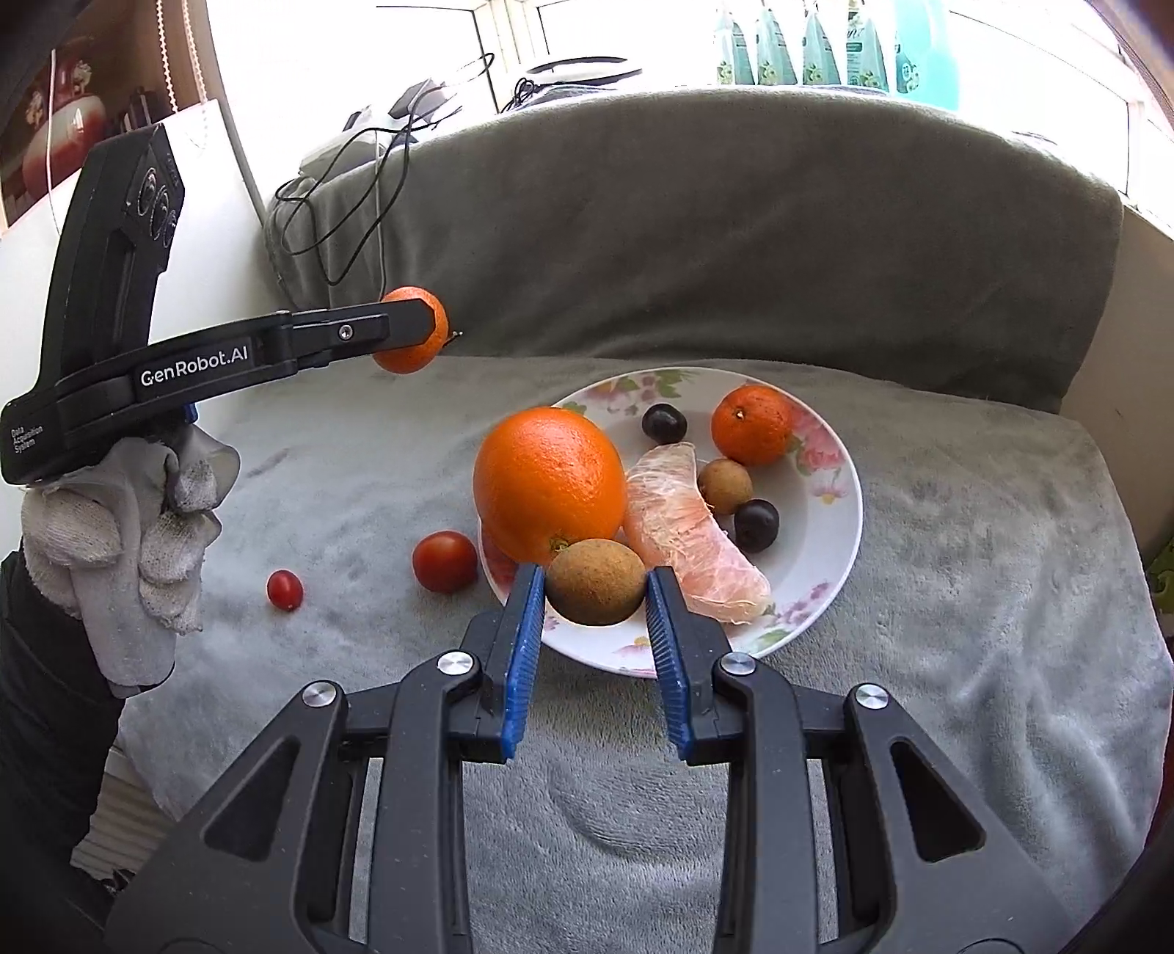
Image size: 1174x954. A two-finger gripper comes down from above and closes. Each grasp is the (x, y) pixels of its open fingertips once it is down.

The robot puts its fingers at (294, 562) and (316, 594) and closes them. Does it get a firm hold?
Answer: No

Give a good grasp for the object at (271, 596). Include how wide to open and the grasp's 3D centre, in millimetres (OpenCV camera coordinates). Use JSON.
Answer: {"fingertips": [[281, 566], [301, 625]], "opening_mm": 56, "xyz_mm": [-181, 79, 221]}

